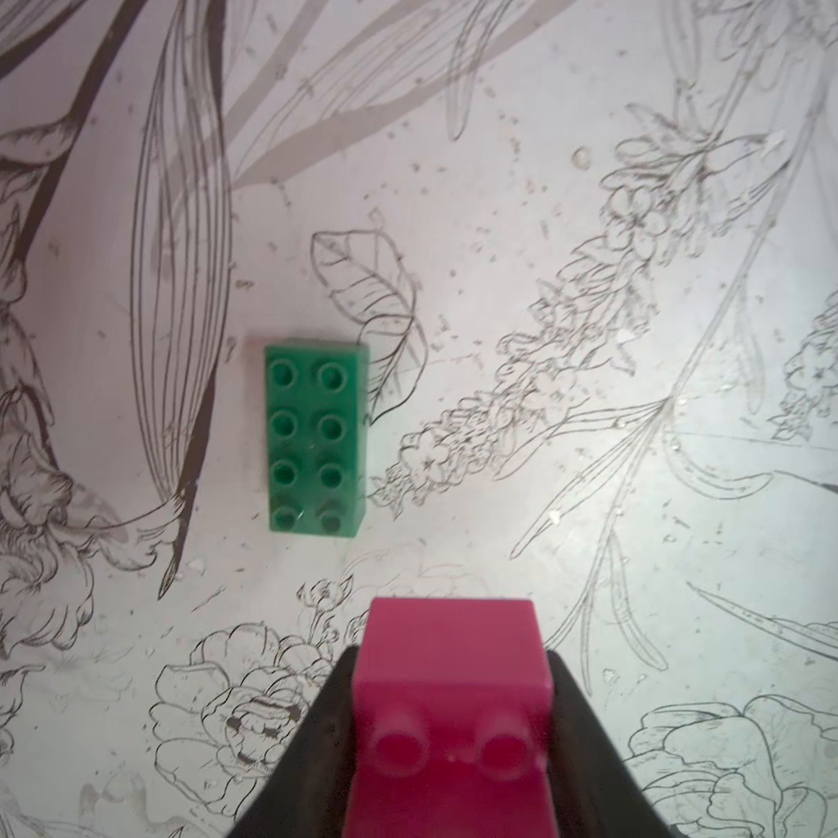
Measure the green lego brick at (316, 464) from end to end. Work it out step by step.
Physical size ~ 6.3 cm
Edges: (316, 342), (316, 534)
Size in pixels = 534 - 342 = 192 px
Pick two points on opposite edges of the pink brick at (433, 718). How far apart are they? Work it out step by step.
Physical size ~ 3.1 cm
Edges: (355, 718), (549, 718)
Size in pixels = 549 - 355 = 194 px
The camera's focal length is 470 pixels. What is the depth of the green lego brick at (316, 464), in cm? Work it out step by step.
Distance = focal length * physical size / size in pixels = 470 * 6.3 / 192 = 15.4 cm
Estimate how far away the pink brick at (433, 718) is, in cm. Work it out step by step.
Distance = focal length * physical size / size in pixels = 470 * 3.1 / 194 = 7.5 cm
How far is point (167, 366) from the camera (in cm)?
17.6
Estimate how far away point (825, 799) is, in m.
0.22
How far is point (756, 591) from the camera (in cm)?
19.2
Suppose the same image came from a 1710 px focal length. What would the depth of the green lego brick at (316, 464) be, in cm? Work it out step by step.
Distance = focal length * physical size / size in pixels = 1710 * 6.3 / 192 = 56.1 cm
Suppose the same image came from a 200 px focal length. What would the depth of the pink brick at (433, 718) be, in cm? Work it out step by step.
Distance = focal length * physical size / size in pixels = 200 * 3.1 / 194 = 3.2 cm
